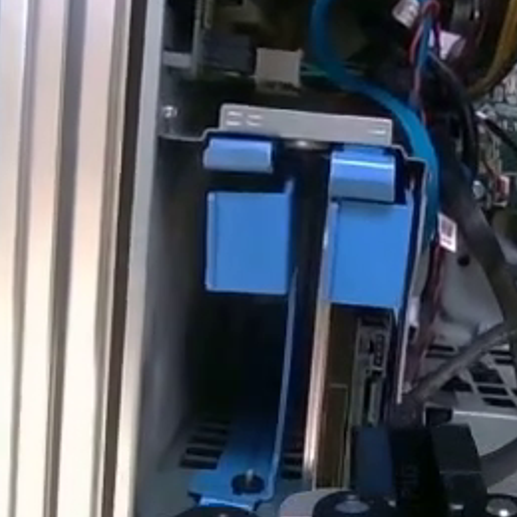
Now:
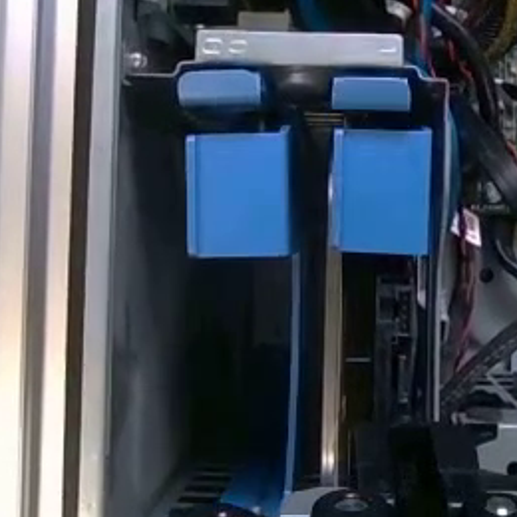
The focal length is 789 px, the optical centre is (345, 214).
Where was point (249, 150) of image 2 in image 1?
[259, 206]
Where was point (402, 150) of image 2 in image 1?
[386, 221]
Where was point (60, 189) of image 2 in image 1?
[87, 155]
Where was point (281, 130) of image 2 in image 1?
[286, 187]
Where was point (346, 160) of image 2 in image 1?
[340, 226]
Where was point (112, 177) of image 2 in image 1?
[148, 230]
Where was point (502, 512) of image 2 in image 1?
on the gripper
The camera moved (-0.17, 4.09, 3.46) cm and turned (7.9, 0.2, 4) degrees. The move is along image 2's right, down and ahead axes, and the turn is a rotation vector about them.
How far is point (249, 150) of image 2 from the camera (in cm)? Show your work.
Match in image 1: (259, 206)
Lens distortion: small
Without the rotation = (259, 206) rotated by (-7.9, -0.2, -4) degrees = (259, 321)
Parallax in y = 321 - 150 = 171 px
Pixels from centre = 321 - 214 = 107 px
Depth = (focal length · move down - pixels from centre · move ahead) / parallax = (789 · 4.09 - 107 · 3.46) / 171 = (3227.01 - 370.22) / 171 = 2856.79 / 171 = 16.7 cm
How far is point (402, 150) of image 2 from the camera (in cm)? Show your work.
Match in image 1: (386, 221)
Lens distortion: small
Without the rotation = (386, 221) rotated by (-7.9, -0.2, -4) degrees = (388, 328)
Parallax in y = 328 - 150 = 178 px
Pixels from centre = 328 - 214 = 114 px
Depth = (focal length · move down - pixels from centre · move ahead) / parallax = (789 · 4.09 - 114 · 3.46) / 178 = (3227.01 - 394.44) / 178 = 2832.57 / 178 = 15.9 cm
